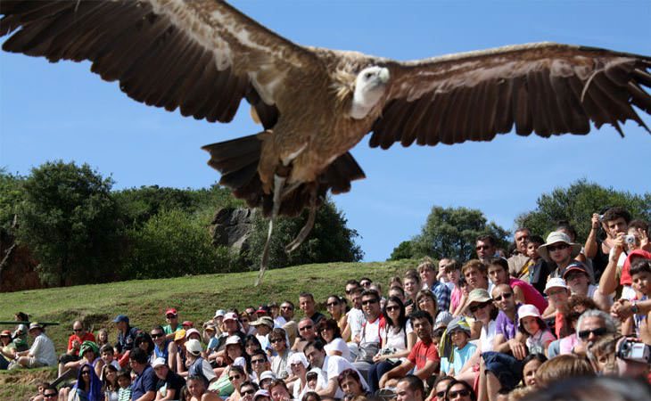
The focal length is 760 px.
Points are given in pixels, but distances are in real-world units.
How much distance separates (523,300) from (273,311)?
592 centimetres

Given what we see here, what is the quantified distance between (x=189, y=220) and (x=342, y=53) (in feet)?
146

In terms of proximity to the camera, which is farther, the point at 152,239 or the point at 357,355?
the point at 152,239

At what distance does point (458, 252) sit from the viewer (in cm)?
4334

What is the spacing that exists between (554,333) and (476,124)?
1831 mm

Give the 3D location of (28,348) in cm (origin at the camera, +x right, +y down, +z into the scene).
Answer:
(-634, 316, 1622)

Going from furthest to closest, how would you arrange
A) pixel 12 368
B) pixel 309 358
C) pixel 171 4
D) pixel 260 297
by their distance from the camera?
pixel 260 297
pixel 12 368
pixel 309 358
pixel 171 4

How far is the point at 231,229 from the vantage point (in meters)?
44.7

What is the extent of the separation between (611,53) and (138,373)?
23.8ft

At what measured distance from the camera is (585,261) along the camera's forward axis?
7.07 metres

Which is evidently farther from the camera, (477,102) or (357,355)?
(357,355)

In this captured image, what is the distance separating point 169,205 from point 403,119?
59.7 meters

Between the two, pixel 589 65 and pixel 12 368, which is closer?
pixel 589 65

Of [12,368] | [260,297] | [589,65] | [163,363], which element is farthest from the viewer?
[260,297]

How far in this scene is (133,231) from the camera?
4366cm

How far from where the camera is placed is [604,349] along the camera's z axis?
378cm

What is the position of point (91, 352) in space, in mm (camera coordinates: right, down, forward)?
(-3838, 2493, 12477)

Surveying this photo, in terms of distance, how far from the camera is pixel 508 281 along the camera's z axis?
656cm

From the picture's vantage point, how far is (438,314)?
8023 millimetres

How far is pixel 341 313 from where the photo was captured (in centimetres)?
991

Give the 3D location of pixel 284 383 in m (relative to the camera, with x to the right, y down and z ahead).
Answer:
(-0.41, 1.86, 7.74)

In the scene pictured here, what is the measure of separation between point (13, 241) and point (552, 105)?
39.6 m

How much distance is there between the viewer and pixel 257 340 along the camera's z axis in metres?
9.14
